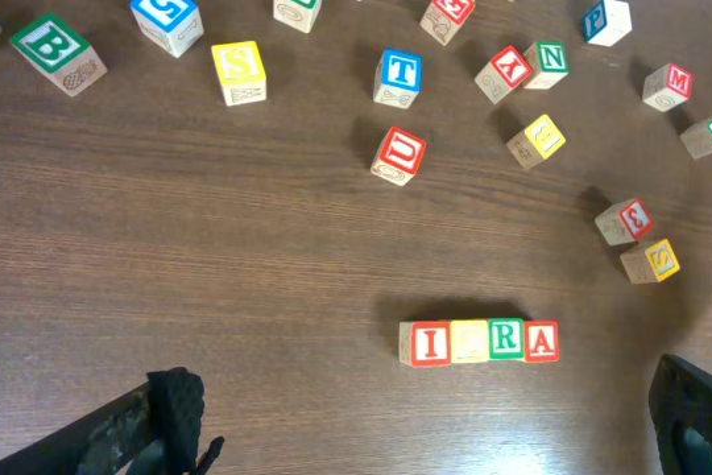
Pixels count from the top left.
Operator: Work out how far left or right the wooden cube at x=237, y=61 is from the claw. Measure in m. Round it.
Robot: Left 0.12 m
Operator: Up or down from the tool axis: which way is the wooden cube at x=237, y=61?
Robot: Up
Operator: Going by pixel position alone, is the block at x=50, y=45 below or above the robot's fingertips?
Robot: Above
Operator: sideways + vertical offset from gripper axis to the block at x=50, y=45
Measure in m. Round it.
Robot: Left 0.22 m, then up 0.06 m
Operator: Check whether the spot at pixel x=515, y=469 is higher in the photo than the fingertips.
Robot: No
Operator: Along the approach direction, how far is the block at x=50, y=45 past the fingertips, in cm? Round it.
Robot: 21 cm
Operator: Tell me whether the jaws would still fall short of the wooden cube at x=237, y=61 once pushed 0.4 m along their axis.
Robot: No
